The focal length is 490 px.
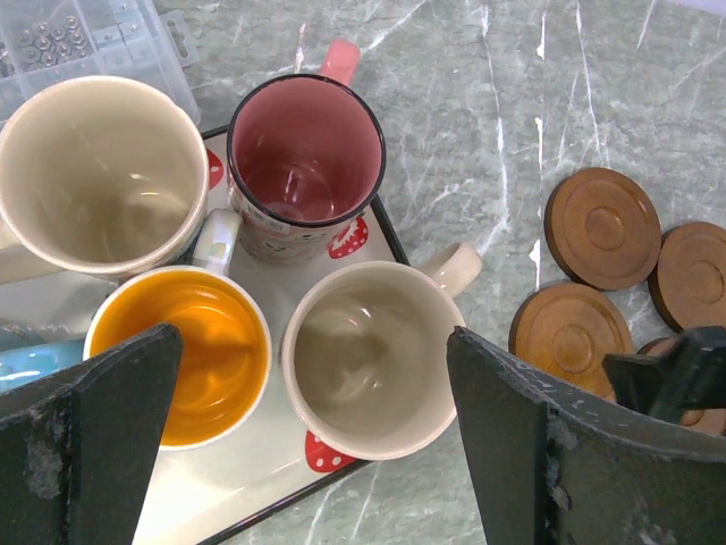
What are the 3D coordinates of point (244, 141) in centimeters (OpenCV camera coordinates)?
(-7.0, -7.7, 28.5)

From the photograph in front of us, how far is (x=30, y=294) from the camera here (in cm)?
31.8

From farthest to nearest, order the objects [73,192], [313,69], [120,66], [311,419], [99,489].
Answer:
[313,69], [120,66], [73,192], [311,419], [99,489]

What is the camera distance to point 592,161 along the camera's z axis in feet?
1.50

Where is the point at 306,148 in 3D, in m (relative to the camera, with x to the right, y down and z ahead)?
(-0.040, -0.087, 0.342)

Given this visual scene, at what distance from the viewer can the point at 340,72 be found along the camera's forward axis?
0.937 ft

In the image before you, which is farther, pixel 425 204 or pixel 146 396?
pixel 425 204

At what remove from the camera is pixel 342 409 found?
33.6 cm

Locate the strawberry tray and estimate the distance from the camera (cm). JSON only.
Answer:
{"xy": [226, 494], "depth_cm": 32.9}

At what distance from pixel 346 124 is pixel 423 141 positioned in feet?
0.45

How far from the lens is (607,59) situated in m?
0.48

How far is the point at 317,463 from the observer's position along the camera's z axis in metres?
0.34

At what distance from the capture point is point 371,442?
0.24 m

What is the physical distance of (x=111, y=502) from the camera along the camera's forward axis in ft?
0.33

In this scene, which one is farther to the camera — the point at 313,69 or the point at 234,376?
the point at 313,69

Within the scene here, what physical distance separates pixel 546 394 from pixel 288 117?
253 millimetres

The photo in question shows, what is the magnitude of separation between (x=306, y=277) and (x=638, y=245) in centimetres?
29.5

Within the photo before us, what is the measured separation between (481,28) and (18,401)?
1.557 feet
